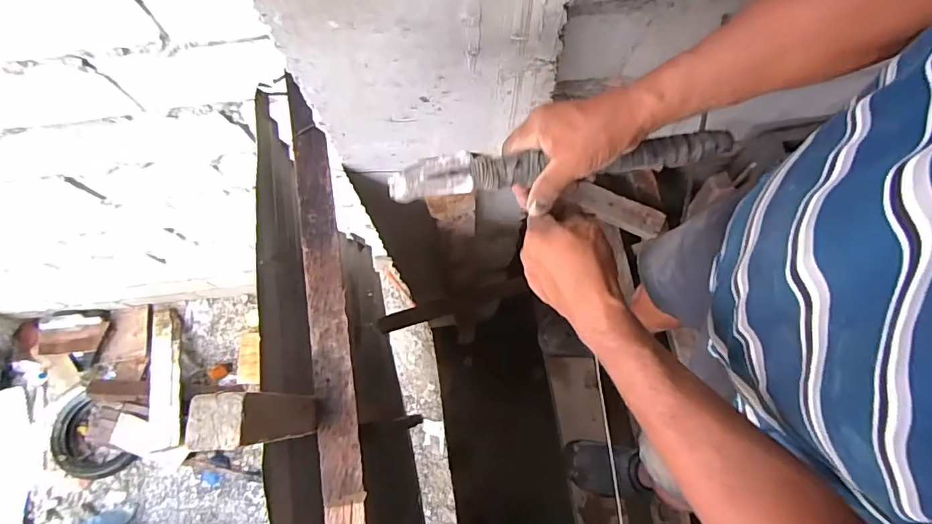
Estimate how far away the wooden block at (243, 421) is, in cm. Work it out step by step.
Opposite edges: (186, 423), (316, 418)
Physical span ≈ 12.7 cm
Span in pixels = sqrt((316 - 186)^2 + (423 - 418)^2) = 130 px
Focal length ≈ 490 px
Depth = focal length * physical span / span in pixels = 490 * 12.7 / 130 = 47.9 cm
